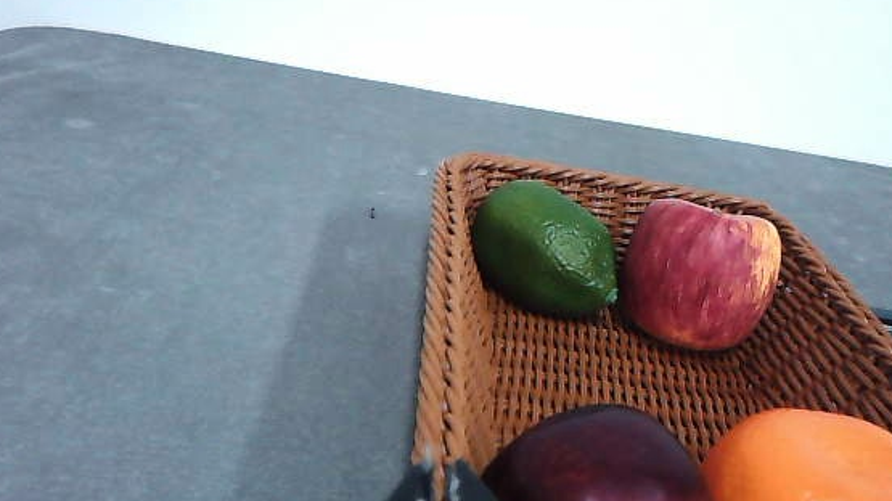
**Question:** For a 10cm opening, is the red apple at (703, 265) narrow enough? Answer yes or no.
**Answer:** Yes.

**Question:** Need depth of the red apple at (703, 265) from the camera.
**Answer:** 33.0cm.

